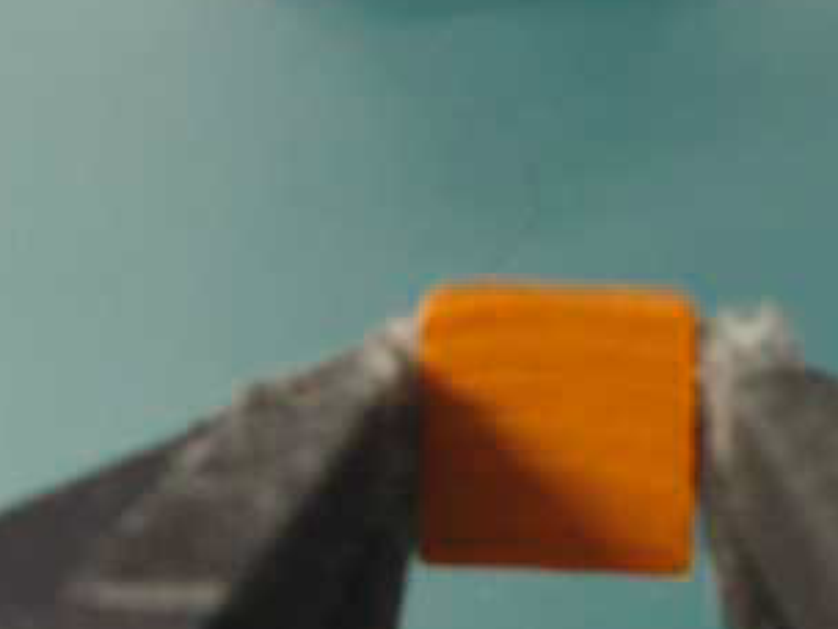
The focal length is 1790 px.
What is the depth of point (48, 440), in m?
0.306
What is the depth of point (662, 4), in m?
0.337
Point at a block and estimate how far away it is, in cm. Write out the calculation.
Position in the image: (560, 434)
Endpoints: (556, 288), (556, 569)
Apparent size = 569 - 288 = 281 px
True size ≈ 2.3 cm
Depth = focal length * true size / apparent size = 1790 * 2.3 / 281 = 14.7 cm
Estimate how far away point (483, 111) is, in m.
0.330
